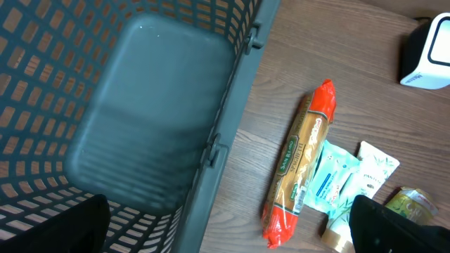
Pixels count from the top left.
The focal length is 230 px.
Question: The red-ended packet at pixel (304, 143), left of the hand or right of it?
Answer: right

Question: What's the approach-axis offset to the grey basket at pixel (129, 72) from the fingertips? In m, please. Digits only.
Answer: 0.372

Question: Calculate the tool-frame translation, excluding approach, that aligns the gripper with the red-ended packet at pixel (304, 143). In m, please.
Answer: right 0.140, down 0.134

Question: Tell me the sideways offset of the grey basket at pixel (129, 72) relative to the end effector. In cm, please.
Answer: left 18.8

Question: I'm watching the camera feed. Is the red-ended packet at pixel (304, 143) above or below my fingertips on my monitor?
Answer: above

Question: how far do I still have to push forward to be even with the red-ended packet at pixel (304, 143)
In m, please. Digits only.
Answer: 0.284

